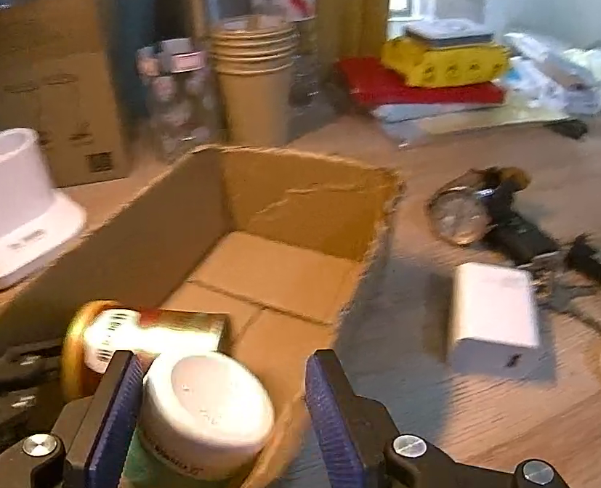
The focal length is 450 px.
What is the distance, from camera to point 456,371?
8.73 inches

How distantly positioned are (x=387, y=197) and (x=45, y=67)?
274 mm

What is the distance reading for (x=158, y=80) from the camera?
0.333 meters

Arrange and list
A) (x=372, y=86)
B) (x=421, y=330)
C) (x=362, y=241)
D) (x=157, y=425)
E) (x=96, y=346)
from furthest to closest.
(x=372, y=86) > (x=362, y=241) > (x=421, y=330) > (x=96, y=346) > (x=157, y=425)

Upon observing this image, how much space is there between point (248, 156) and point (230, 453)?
0.199m

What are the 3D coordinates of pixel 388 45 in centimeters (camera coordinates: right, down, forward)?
(10.7, -22.3, 47.1)

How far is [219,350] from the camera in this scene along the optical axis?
170mm

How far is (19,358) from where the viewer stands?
0.155 metres

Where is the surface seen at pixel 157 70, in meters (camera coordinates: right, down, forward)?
(-0.111, -0.141, 0.328)

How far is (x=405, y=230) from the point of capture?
314mm

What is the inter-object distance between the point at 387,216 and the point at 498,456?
12.8 cm

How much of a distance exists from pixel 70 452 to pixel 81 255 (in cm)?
14.5

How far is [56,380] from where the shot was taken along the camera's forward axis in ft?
0.565

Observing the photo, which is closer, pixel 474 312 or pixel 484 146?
pixel 474 312

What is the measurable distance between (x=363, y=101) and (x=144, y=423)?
15.52 inches

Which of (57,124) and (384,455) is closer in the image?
(384,455)

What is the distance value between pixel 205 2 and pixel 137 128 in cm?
14.9

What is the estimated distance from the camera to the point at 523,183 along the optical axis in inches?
11.77

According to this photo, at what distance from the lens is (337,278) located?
269 millimetres

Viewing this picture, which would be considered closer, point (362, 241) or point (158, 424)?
point (158, 424)

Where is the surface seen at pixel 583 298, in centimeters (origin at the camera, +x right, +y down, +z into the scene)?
(19.3, 3.5, 25.8)

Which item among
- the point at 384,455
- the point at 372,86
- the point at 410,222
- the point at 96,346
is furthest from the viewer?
the point at 372,86

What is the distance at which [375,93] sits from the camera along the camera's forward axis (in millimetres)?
430
